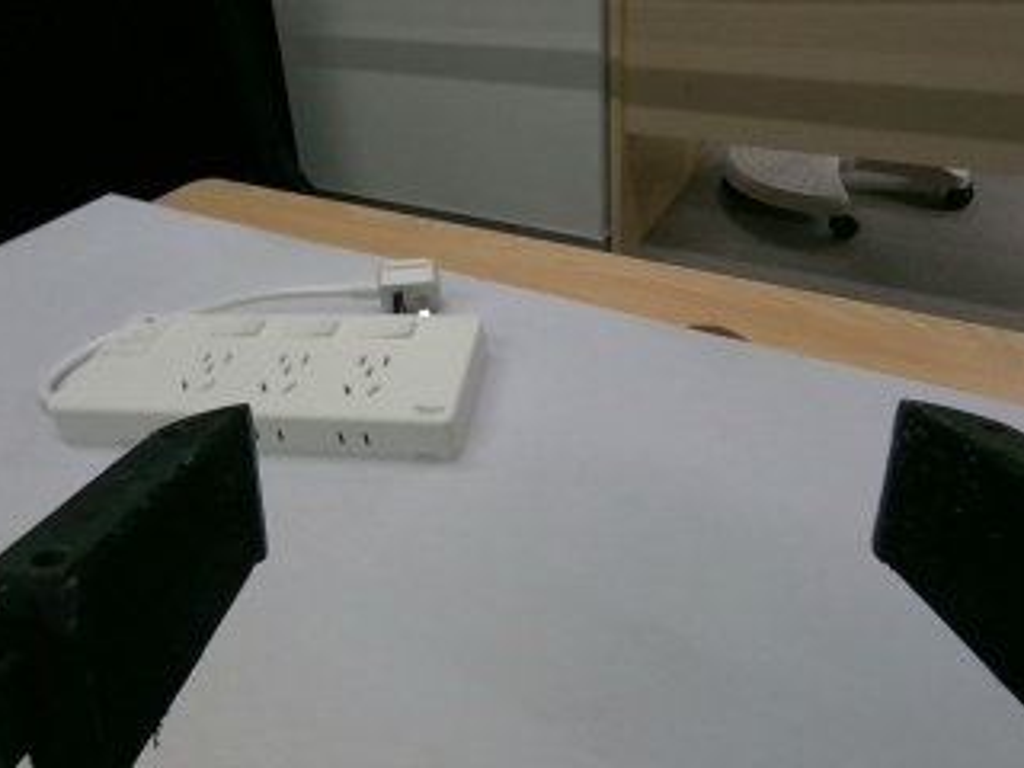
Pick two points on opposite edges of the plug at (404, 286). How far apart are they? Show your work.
Real size ~ 3.3 cm
Opposite edges: (379, 286), (436, 286)
Size in pixels = 436 - 379 = 57 px
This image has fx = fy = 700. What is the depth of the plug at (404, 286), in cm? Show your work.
Depth = focal length * real size / size in pixels = 700 * 3.3 / 57 = 40.5 cm
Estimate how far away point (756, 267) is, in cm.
162.4
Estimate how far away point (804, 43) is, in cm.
126.2
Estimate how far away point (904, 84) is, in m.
1.23
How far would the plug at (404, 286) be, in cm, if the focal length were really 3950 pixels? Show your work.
Depth = focal length * real size / size in pixels = 3950 * 3.3 / 57 = 228.7 cm
